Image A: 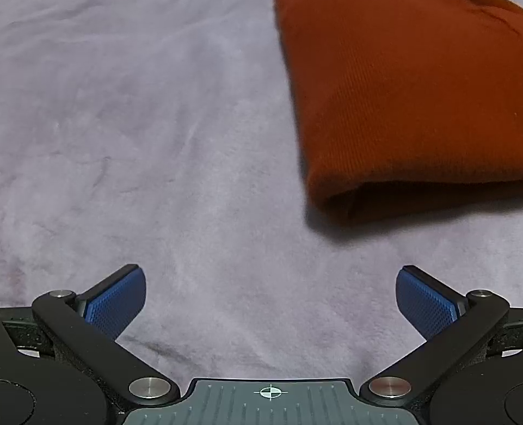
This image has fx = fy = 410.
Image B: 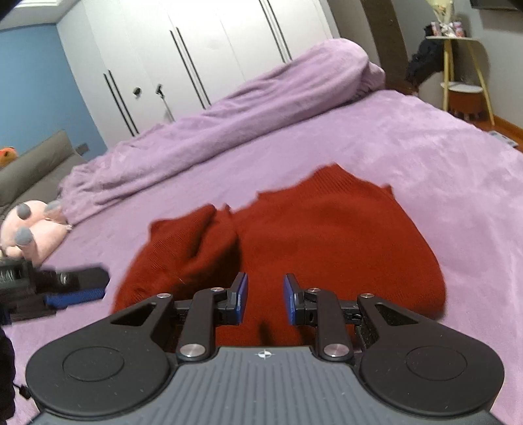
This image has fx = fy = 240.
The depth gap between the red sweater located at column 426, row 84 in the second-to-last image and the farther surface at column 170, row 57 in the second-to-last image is 0.112m.
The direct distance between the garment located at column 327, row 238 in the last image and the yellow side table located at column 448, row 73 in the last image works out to 1.868m.
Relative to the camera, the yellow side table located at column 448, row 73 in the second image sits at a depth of 1.103m.
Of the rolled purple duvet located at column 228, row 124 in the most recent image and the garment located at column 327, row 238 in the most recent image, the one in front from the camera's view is the garment.
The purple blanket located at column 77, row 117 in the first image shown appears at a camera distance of 0.313m.
